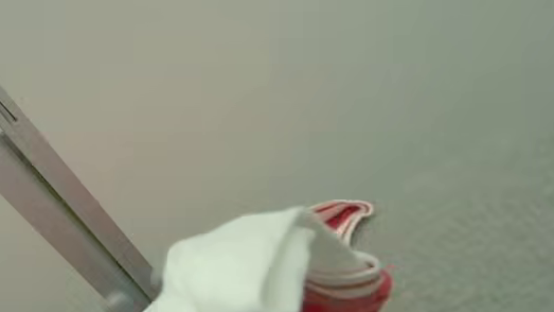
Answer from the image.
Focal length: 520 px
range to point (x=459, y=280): 10.6in
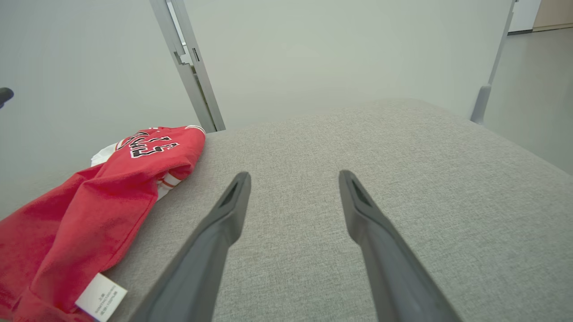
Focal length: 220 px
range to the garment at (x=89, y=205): 7.9in
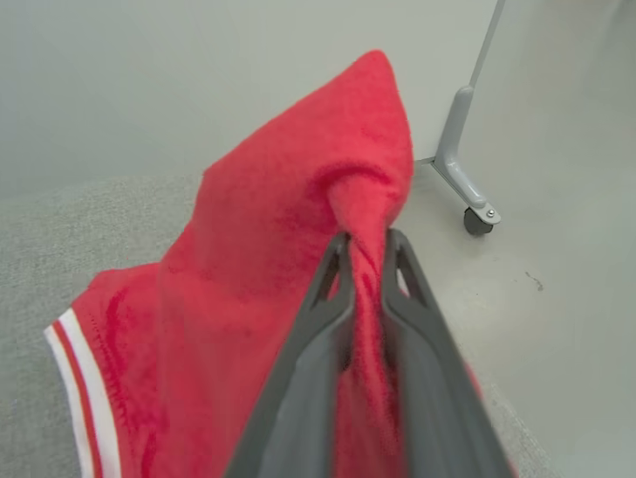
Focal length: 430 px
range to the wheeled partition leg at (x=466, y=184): 33.3in
